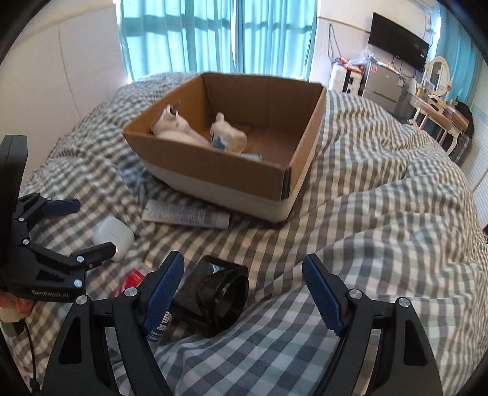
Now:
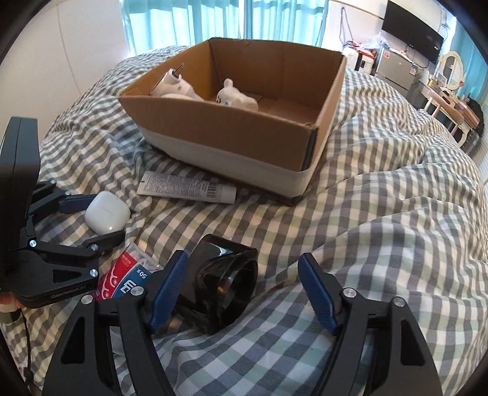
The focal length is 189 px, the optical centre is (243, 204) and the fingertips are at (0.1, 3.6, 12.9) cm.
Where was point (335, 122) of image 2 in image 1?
[318, 149]
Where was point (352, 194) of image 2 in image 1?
[330, 216]
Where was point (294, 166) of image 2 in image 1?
[275, 197]
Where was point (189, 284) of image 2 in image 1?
[192, 297]
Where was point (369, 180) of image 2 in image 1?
[347, 202]
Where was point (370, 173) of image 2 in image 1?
[348, 195]
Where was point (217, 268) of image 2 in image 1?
[214, 282]
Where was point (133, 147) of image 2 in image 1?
[135, 176]
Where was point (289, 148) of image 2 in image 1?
[269, 183]
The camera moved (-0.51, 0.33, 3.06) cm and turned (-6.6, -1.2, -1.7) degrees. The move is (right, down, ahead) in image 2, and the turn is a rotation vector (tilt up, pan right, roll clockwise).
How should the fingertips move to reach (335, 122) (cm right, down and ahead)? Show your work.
In image 1: (318, 149)
Lens distortion: too large to triangulate
Estimated depth ≈ 24.8 cm
Right of the camera ≈ 14.1 cm
Down from the camera ≈ -12.7 cm
From the fingertips = (right, down, depth) - fingertips = (14.1, -12.7, 24.8) - (0.1, 3.6, 12.9) = (14.0, -16.3, 11.9) cm
Between the fingers? no
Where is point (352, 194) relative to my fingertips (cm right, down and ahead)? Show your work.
In image 1: (330, 216)
Lens distortion: too large to triangulate
Estimated depth ≈ 16.4 cm
Right of the camera ≈ 10.7 cm
Down from the camera ≈ -1.0 cm
From the fingertips = (right, down, depth) - fingertips = (10.7, -1.0, 16.4) - (0.1, 3.6, 12.9) = (10.6, -4.6, 3.5) cm
Between the fingers? no
